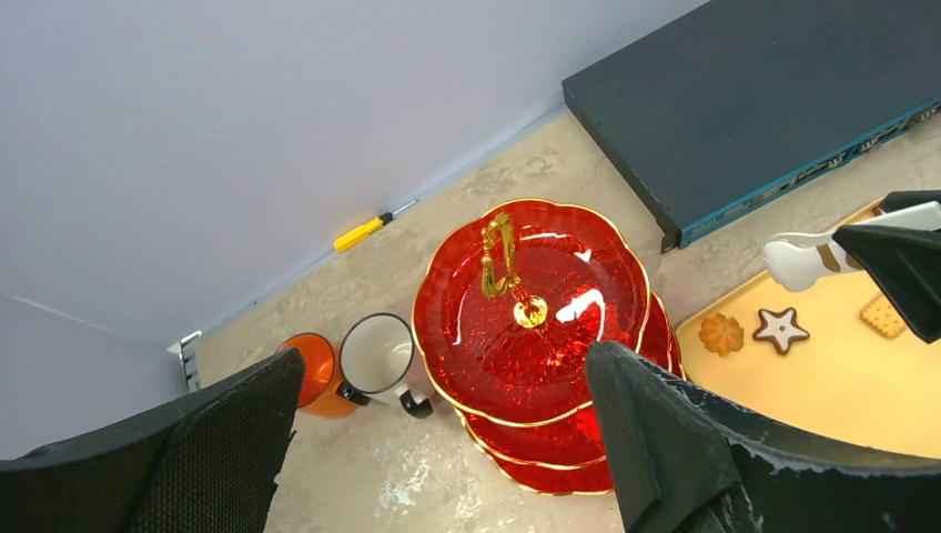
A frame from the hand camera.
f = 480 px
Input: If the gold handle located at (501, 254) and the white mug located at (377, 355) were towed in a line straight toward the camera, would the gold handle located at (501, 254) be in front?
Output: Yes.
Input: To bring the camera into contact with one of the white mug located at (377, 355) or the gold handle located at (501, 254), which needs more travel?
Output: The white mug.
